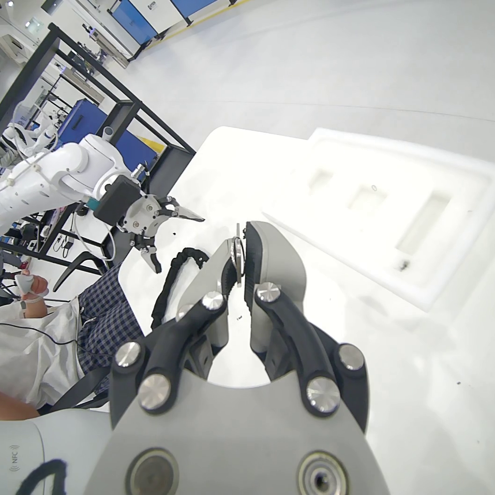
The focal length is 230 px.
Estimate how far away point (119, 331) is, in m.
0.682
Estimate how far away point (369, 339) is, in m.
0.302
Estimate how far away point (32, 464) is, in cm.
27.8
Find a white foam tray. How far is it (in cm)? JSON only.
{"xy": [401, 212], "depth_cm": 31.1}
